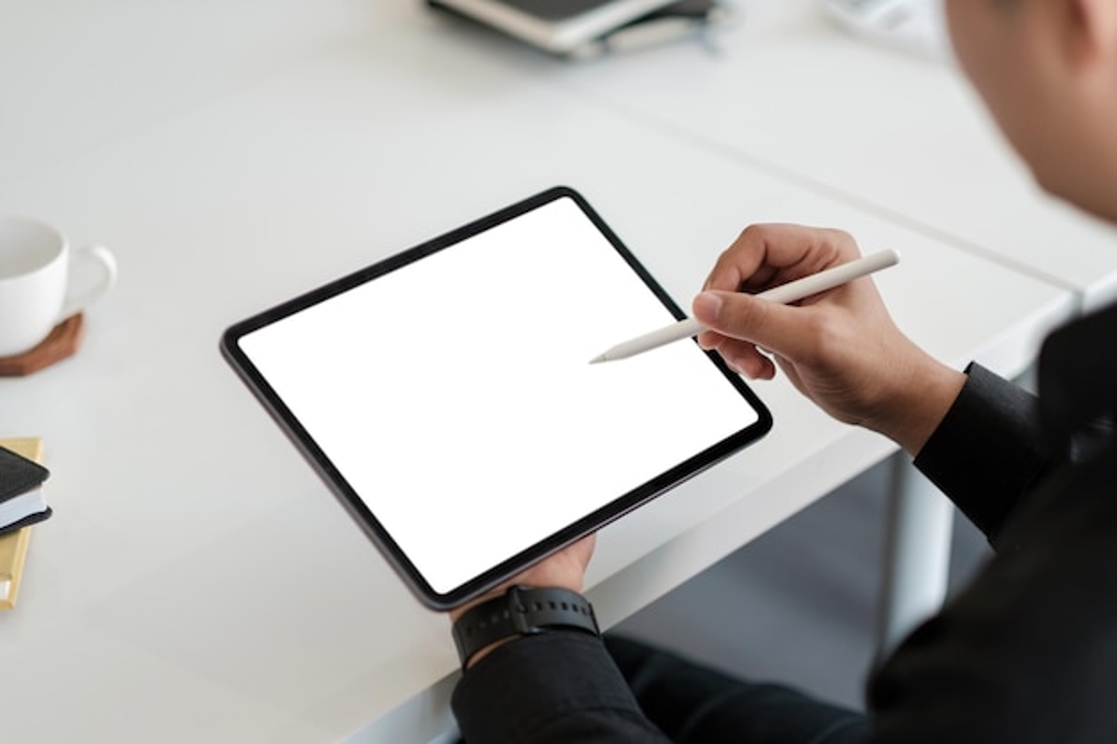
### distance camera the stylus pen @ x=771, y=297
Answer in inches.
~49.4 in

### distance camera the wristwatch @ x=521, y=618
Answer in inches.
~46.0 in

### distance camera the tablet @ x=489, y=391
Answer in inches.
~48.9 in

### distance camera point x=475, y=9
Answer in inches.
~67.6 in

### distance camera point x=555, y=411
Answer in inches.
~48.8 in

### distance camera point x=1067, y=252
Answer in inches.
~58.3 in

